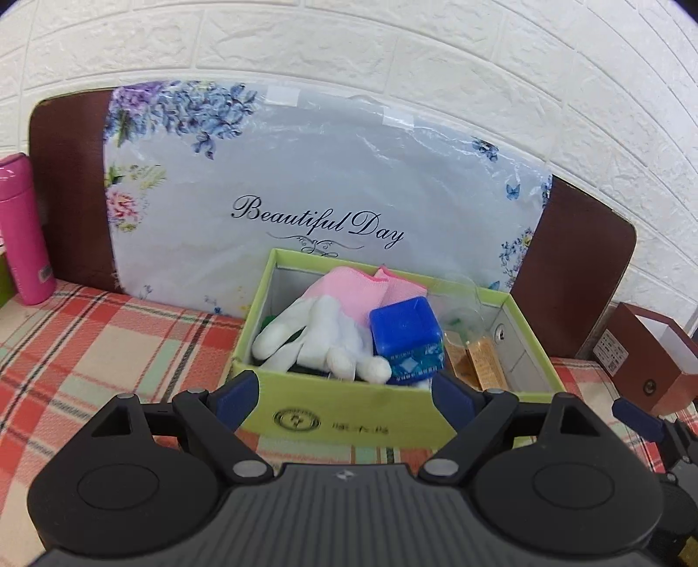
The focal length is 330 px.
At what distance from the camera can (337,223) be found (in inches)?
12.44

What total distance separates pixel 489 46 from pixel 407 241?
0.235 metres

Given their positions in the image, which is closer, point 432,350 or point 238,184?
point 432,350

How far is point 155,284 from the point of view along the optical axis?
1.144 ft

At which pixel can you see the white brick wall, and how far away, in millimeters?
(436,52), 243 millimeters

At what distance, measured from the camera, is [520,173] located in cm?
28.8

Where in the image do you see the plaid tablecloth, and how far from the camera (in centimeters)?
[87,349], 26.1 centimeters

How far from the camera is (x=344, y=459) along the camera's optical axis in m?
0.245

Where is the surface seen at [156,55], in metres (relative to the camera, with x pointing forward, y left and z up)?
(0.224, 0.196, 0.249)

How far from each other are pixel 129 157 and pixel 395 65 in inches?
11.11

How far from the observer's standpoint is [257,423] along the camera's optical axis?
0.238 m

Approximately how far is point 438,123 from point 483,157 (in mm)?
56

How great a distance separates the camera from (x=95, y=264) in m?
0.328

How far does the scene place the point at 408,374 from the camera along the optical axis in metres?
0.262

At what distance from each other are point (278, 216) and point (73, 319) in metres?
0.281

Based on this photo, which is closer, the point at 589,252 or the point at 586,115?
the point at 586,115

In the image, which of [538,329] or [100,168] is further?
[538,329]

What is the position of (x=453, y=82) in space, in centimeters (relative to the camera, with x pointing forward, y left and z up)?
(25.9, -10.9, 21.2)

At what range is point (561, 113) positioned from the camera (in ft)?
0.876
